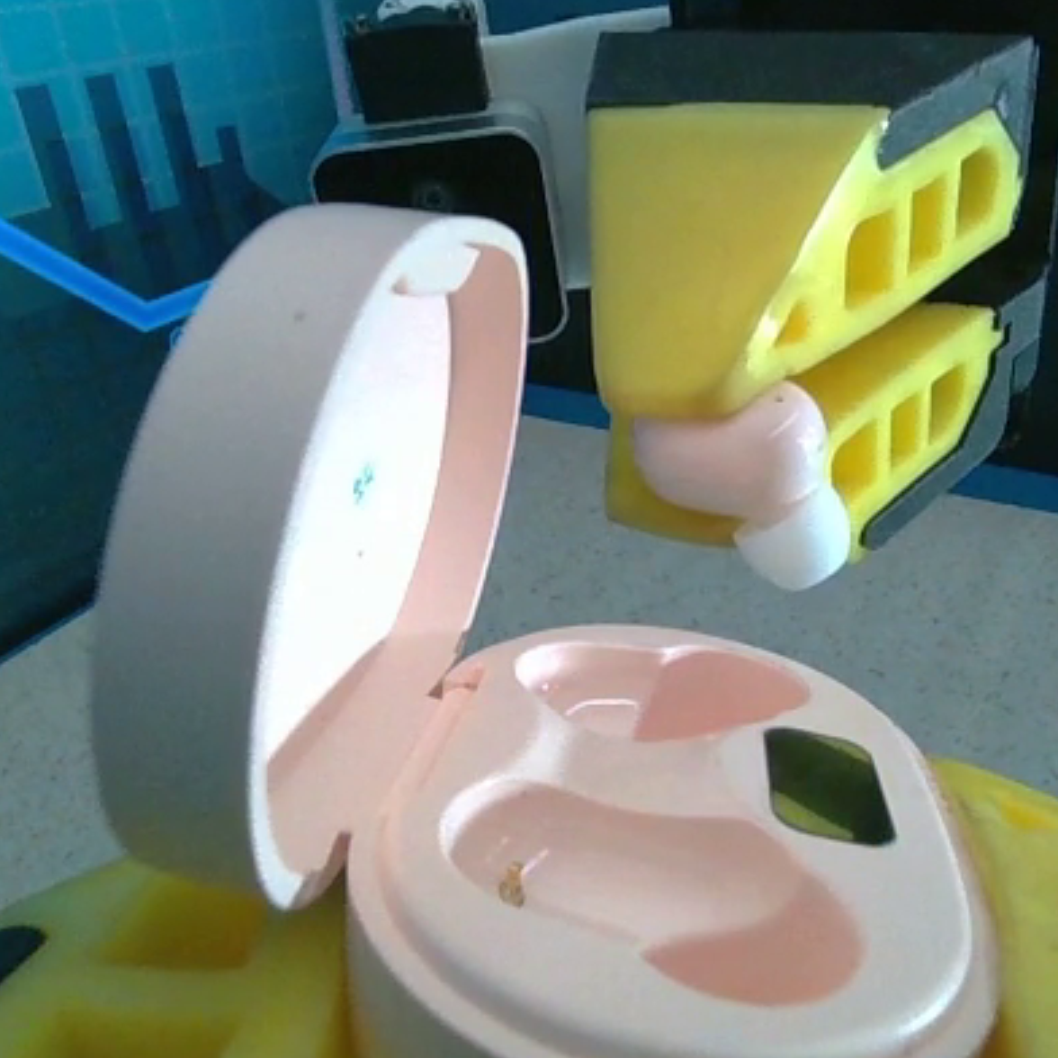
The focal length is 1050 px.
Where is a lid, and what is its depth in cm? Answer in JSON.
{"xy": [268, 519], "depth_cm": 4.8}
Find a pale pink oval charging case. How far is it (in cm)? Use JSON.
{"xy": [587, 902], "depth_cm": 6.4}
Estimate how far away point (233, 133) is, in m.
0.706
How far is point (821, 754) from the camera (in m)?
0.078
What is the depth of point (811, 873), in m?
0.062
